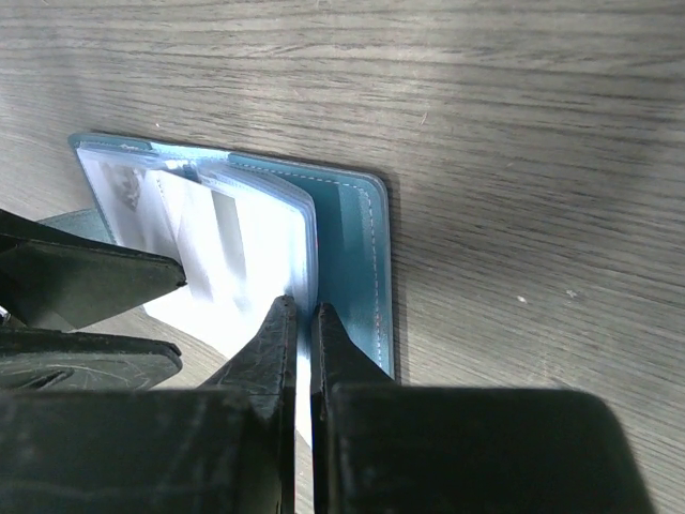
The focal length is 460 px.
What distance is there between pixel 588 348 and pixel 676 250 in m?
0.03

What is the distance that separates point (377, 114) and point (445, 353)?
0.245 feet

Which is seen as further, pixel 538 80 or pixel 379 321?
pixel 379 321

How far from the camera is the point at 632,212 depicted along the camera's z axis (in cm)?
9.5

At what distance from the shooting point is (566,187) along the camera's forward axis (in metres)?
0.10

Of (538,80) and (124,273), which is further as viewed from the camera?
(124,273)

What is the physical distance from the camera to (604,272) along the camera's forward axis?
4.09 inches

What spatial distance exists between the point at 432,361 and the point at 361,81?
87mm

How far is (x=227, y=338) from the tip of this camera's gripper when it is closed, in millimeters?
63

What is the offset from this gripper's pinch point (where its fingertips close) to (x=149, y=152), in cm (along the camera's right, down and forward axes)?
(-6.3, -5.8, 2.5)

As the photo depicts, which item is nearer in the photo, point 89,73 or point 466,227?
point 466,227

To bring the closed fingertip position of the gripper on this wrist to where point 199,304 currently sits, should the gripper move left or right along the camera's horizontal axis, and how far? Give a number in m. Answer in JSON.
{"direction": "left", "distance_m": 0.051}

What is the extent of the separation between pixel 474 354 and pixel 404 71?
0.267 ft

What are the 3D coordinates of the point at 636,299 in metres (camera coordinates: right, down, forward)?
(0.063, 0.009, 0.103)

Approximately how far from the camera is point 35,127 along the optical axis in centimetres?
23.0

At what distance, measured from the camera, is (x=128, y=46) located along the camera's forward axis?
0.510 ft

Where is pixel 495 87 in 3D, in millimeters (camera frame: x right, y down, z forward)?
(31, -35, 97)

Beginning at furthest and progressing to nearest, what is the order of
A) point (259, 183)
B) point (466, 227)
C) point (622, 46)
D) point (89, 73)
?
point (89, 73) → point (259, 183) → point (466, 227) → point (622, 46)

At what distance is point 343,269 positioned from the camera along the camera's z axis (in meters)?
0.14

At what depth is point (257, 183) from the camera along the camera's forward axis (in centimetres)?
14.0

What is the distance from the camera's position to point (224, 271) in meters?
0.17

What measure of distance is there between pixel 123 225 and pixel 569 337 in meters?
0.18

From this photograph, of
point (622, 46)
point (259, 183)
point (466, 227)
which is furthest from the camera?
point (259, 183)

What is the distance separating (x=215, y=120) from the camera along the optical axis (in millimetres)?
150

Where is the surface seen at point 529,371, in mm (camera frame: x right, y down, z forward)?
(51, 31, 129)

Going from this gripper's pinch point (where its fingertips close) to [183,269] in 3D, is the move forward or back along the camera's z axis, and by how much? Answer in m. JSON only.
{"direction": "forward", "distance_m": 0.042}

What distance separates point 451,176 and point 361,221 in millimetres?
29
